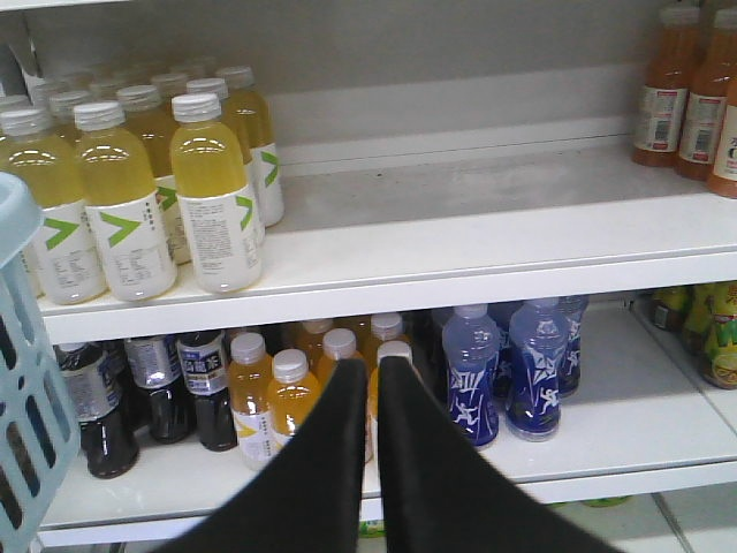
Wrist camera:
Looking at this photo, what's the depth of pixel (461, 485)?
7.3 centimeters
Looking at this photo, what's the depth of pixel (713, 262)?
57.2 centimeters
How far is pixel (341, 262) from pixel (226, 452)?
35.2 centimeters
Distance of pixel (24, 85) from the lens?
77.4 centimeters
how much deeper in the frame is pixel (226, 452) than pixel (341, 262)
17.4 centimeters
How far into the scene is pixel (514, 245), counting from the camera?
61.1 centimeters
